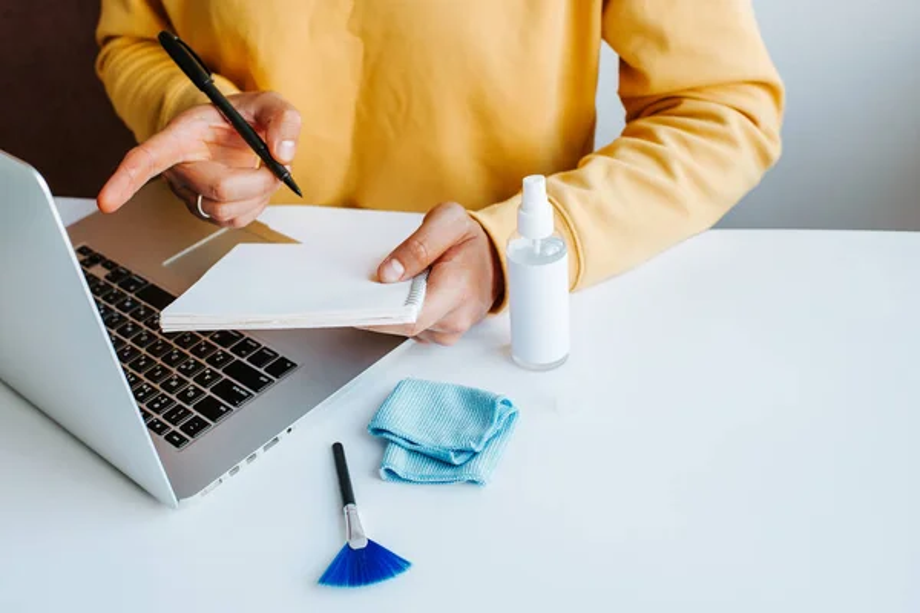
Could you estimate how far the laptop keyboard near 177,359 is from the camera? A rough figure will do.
Roughly 1011 mm.

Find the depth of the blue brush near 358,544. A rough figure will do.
873 mm.

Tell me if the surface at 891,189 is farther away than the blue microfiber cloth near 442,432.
Yes.

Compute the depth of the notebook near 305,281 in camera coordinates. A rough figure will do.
Around 971 mm.

